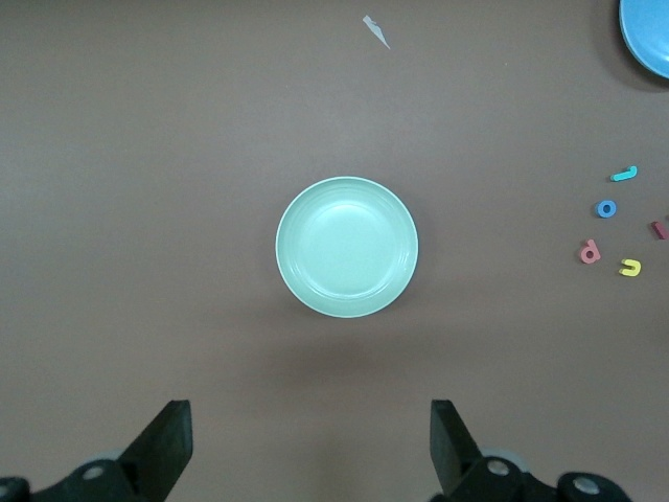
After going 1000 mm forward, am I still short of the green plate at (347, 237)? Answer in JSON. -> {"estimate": false}
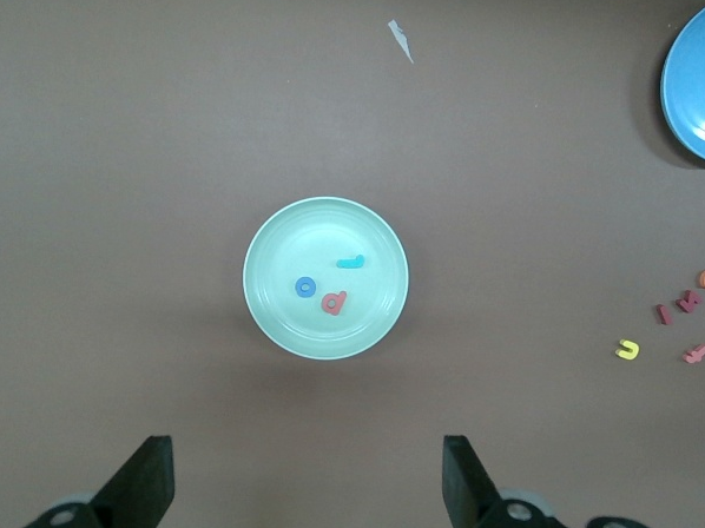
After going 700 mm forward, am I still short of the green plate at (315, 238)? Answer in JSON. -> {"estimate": false}
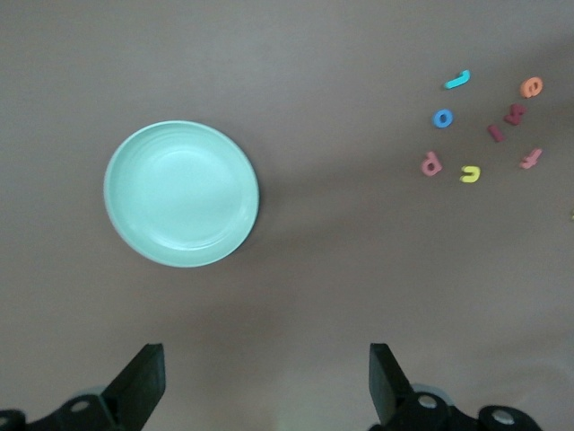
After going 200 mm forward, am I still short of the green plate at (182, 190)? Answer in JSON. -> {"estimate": true}
